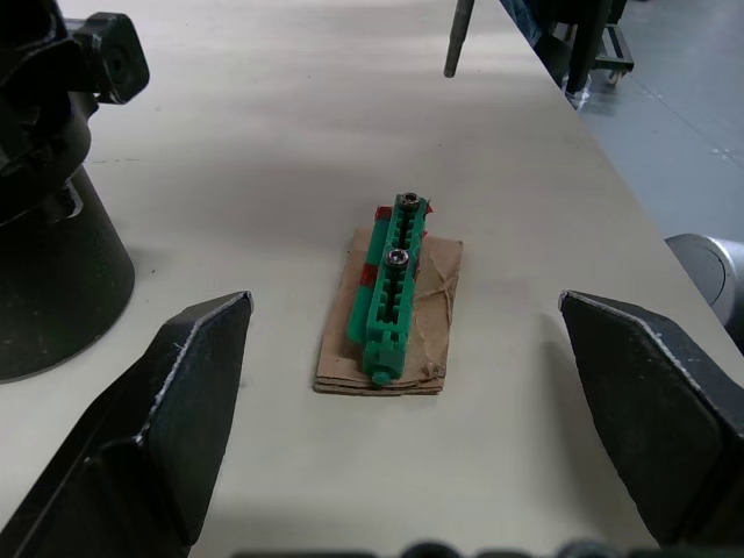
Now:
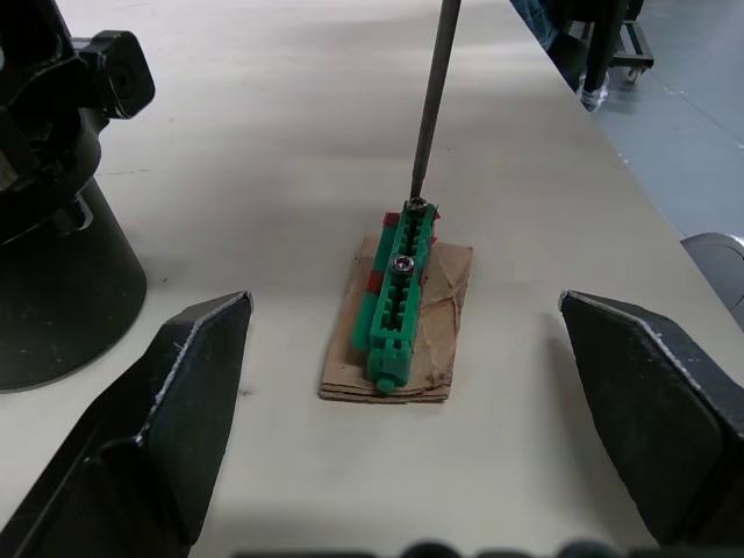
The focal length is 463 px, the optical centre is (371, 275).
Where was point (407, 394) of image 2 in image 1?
[401, 386]
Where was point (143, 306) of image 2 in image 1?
[131, 297]
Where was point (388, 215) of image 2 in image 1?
[380, 209]
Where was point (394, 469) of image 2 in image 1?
[389, 461]
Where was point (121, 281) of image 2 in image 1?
[110, 272]
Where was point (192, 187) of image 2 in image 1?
[181, 177]
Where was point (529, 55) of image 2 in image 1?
[519, 54]
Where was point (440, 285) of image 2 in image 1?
[431, 278]
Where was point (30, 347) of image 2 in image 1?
[15, 337]
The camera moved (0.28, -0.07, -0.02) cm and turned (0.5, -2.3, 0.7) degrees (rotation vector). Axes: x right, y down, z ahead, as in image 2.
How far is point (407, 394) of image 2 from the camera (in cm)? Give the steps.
Same point in image 1: (401, 386)
Lens distortion: small
Corrected for the turn = (401, 386) rotated by (-0.5, 2.3, -0.7) degrees = (421, 390)
Shift in x = 421 − 407 = 14 px
Pixels from centre = 421 − 371 = 50 px
Depth = (focal length × move right − pixels from centre × move ahead) ÷ shift = (463 × 0.28 − 50 × (-0.02)) ÷ 14 = (129.64 − (-1)) ÷ 14 = 130.64 ÷ 14 = 9.3 cm
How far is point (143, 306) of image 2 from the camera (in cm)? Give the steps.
Same point in image 1: (131, 297)
Lens distortion: small
Corrected for the turn = (131, 297) rotated by (-0.5, 2.3, -0.7) degrees = (154, 303)
Shift in x = 154 − 143 = 11 px
Pixels from centre = 154 − 371 = -217 px
Depth = (focal length × move right − pixels from centre × move ahead) ÷ shift = (463 × 0.28 − (-217) × (-0.02)) ÷ 11 = (129.64 − 4.34) ÷ 11 = 125.3 ÷ 11 = 11.4 cm
